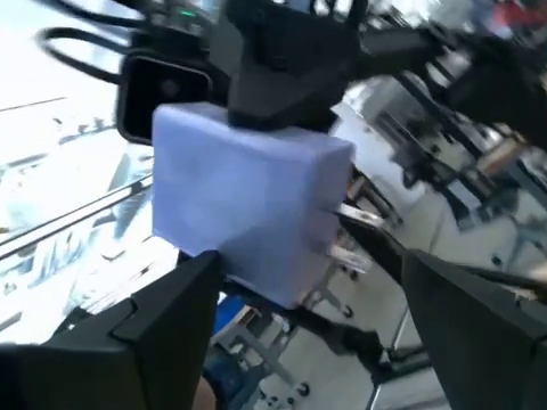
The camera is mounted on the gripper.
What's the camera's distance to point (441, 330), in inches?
3.3
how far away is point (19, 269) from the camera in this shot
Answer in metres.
3.423
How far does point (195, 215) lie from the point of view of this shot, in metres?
0.104
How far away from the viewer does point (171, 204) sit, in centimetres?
10.7
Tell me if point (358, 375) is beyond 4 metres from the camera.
Nope
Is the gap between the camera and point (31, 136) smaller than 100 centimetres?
Nope
